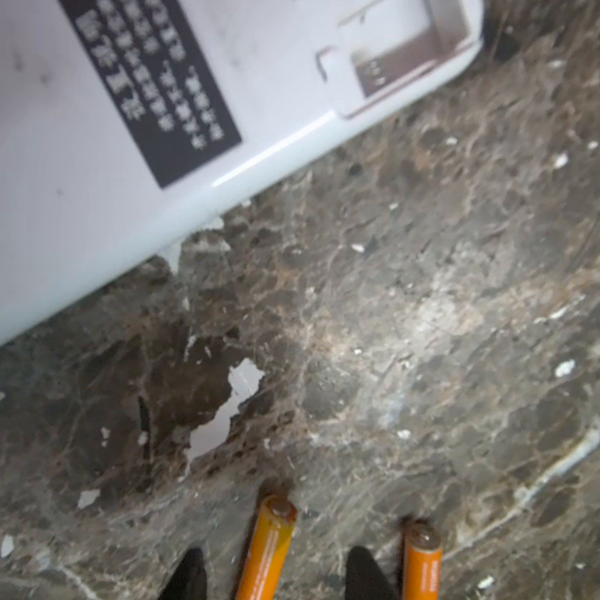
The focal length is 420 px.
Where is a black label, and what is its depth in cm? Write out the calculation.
Position in the image: (126, 16)
Edge pixels: (103, 82), (193, 34)
Apparent size = sqrt((193 - 103)**2 + (82 - 34)**2) = 102 px
True size ~ 1.7 cm
Depth = focal length * true size / apparent size = 420 * 1.7 / 102 = 7.0 cm
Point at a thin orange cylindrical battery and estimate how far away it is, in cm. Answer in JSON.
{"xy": [279, 513], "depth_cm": 11.2}
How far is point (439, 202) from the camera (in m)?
0.100
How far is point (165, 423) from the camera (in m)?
0.109
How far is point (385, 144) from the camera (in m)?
0.095
